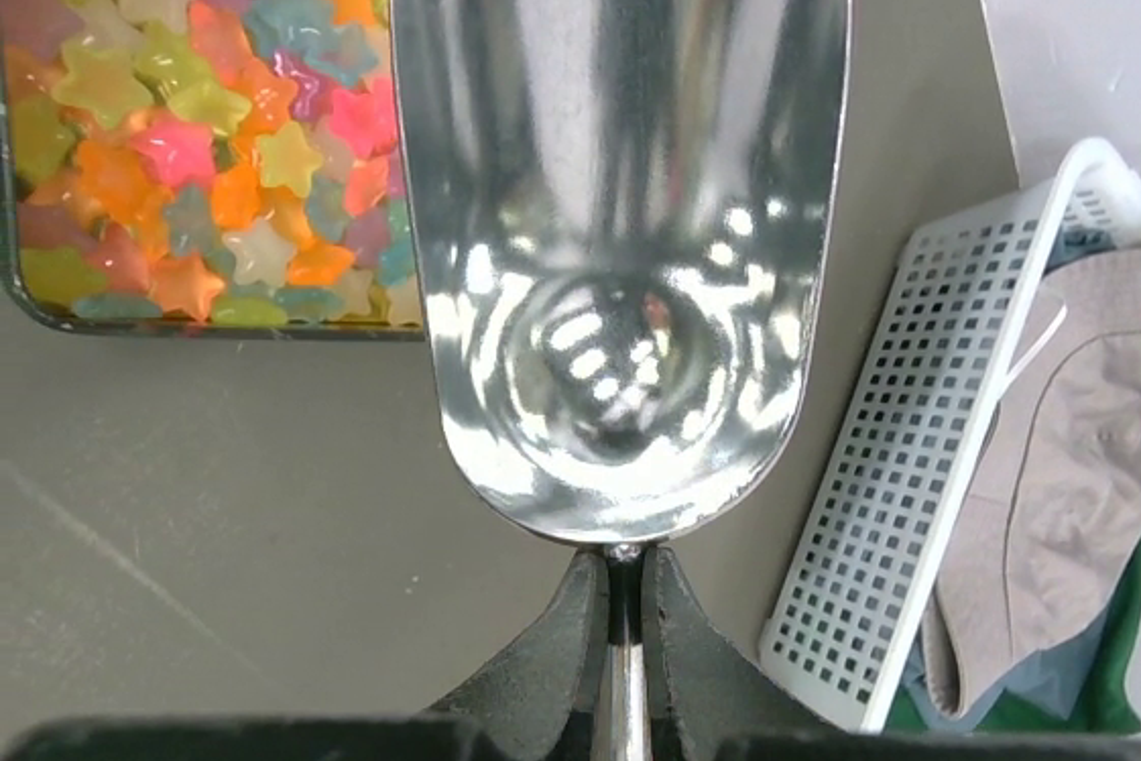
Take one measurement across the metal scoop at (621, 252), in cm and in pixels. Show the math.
True span: about 6.1 cm
Endpoints: (417, 252), (822, 252)
Span in the image = 822 - 417 = 405 px
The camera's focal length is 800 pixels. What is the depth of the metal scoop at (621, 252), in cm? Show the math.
Distance = focal length * true span / span in the image = 800 * 6.1 / 405 = 12.0 cm
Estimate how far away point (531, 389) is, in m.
0.120
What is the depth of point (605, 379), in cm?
12.0
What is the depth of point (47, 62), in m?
0.202
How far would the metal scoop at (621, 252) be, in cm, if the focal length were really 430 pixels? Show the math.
Distance = focal length * true span / span in the image = 430 * 6.1 / 405 = 6.5 cm
